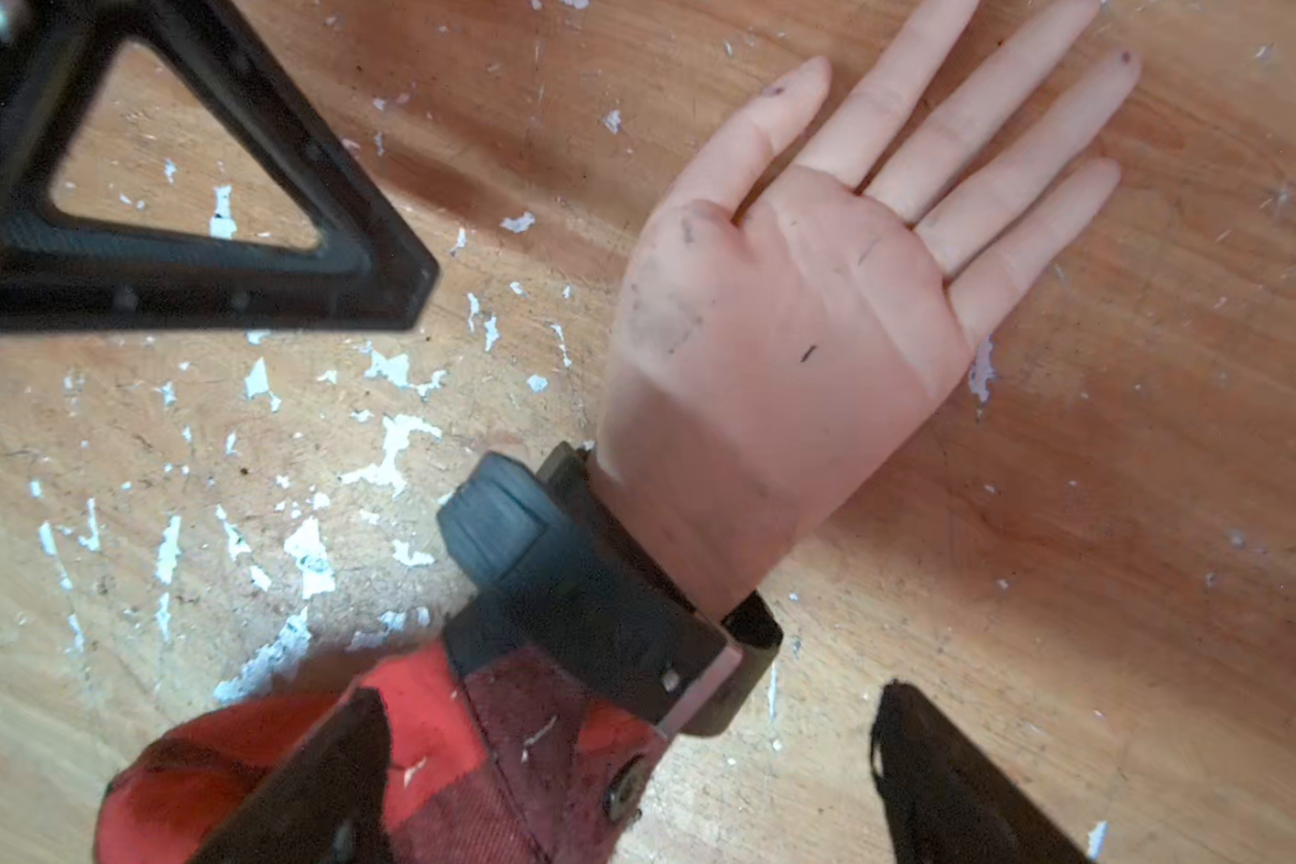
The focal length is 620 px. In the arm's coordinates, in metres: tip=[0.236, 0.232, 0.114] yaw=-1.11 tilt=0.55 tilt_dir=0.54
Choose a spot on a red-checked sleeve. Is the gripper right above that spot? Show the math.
Red-checked sleeve: pixel (521, 764)
Spot straight below the gripper: (644, 664)
Gap right in the image ≈ -0.025 m
Gap up in the image ≈ -0.022 m
Image right, in the arm's axes = (cos(yaw), sin(yaw)) = (cos(-1.11), sin(-1.11)) = (0.445, -0.896)
Image up, in the arm's axes = (-sin(yaw), cos(yaw)) = (0.896, 0.445)
Move = gap right × image right + gap up × image up = -0.025 × (0.445, -0.896) + (-0.022) × (0.896, 0.445) = (-0.031, 0.013) m
Goal = tip + move = (0.236, 0.232) + (-0.031, 0.013) = (0.205, 0.245) m
Distance to move = √((-0.031)² + 0.013²) = 0.034 m
Lined up (within 0.02 m)? 0.034 ≥ 0.02, so no
